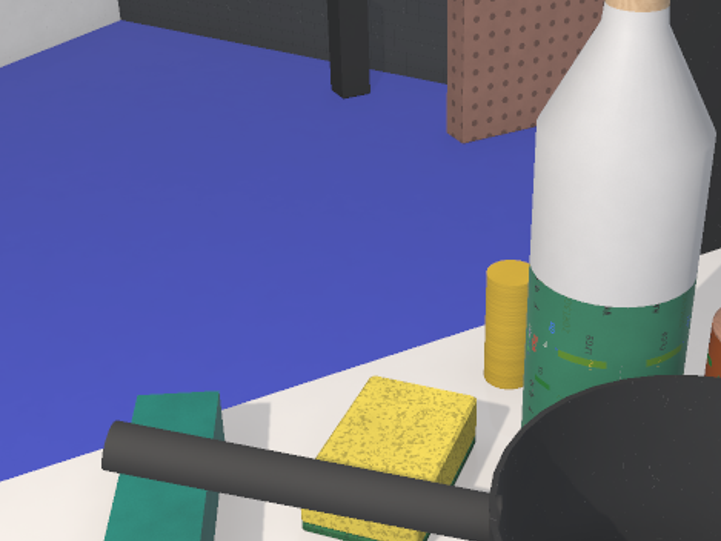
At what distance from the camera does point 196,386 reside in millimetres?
1934

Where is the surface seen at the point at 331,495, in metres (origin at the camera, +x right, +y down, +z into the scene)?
(-0.012, 0.097, 0.482)

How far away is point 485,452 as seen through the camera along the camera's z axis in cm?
68.7

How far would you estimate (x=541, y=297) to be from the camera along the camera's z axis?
0.566 m

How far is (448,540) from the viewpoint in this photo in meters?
0.624

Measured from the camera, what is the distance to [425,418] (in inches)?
26.05

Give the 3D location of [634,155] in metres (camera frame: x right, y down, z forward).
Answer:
(0.125, -0.052, 0.500)

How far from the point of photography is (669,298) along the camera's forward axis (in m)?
0.543

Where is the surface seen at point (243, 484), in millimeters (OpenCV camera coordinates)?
(-50, 92, 484)

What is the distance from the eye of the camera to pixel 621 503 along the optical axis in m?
0.592

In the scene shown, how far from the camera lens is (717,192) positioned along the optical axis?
1.868m

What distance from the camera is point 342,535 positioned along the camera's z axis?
2.051 ft
